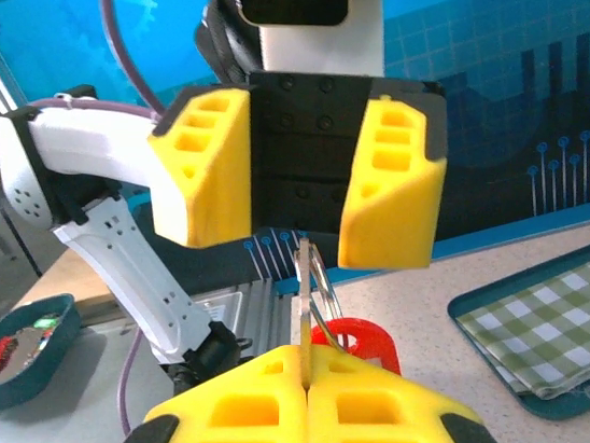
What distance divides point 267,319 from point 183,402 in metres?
0.692

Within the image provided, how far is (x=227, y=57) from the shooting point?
0.808 ft

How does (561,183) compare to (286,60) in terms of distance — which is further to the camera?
(561,183)

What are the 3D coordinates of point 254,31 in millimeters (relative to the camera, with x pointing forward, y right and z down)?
(227, -22, -103)

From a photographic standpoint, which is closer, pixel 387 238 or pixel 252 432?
pixel 252 432

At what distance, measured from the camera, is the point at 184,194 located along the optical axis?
0.360ft

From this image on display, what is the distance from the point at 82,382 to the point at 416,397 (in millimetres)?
810

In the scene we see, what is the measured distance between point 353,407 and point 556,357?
544 millimetres

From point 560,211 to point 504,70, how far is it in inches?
11.72

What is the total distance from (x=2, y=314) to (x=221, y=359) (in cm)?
284.1

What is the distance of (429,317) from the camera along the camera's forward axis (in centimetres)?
63.2

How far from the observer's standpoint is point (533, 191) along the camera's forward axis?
0.763m

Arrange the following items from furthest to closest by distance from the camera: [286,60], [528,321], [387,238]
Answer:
1. [528,321]
2. [286,60]
3. [387,238]

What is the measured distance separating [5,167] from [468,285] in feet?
2.058

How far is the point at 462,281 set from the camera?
0.679 meters

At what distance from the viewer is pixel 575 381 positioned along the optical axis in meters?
0.469

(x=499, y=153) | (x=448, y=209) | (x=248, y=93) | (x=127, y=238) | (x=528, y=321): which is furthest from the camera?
(x=448, y=209)

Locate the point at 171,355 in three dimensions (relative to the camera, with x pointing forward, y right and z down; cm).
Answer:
(47.8, -13.9, 15.0)

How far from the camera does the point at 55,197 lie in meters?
0.395

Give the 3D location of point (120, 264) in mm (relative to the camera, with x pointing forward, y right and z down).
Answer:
(443, -183, 45)

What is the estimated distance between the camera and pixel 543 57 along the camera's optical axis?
2.156 feet

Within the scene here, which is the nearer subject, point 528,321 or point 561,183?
point 528,321

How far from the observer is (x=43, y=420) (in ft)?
2.236
